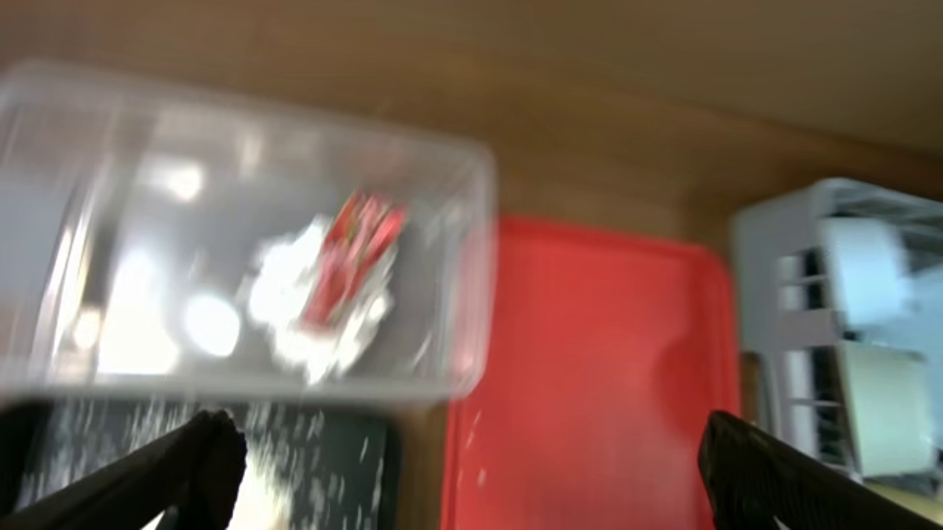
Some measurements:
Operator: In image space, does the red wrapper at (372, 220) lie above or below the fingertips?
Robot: The red wrapper at (372, 220) appears above the fingertips in the image.
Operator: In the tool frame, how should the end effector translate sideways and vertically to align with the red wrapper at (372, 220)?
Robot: Shift 9 cm left and 7 cm down.
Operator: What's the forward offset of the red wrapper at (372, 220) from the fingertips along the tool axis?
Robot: That'd be 32 cm.
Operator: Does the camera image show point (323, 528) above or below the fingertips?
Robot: Point (323, 528) appears below the fingertips in the camera image.
